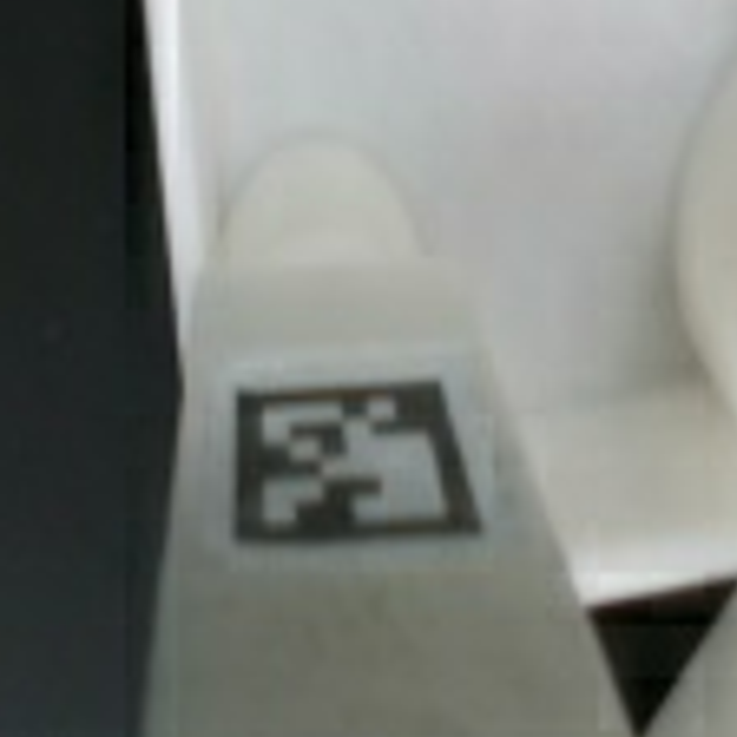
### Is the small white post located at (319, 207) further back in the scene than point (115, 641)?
no

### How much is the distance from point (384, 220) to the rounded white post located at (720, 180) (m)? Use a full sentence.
The real-world distance between point (384, 220) and the rounded white post located at (720, 180) is approximately 0.04 m.

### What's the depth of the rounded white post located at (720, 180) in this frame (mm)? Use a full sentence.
The rounded white post located at (720, 180) has a depth from the camera of 143 mm.

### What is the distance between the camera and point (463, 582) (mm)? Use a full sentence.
The range from the camera to point (463, 582) is 75 mm.

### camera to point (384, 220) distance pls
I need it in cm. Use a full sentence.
Point (384, 220) appears at a camera distance of 14 cm.

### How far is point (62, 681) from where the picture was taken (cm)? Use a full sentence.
Point (62, 681) appears at a camera distance of 16 cm.

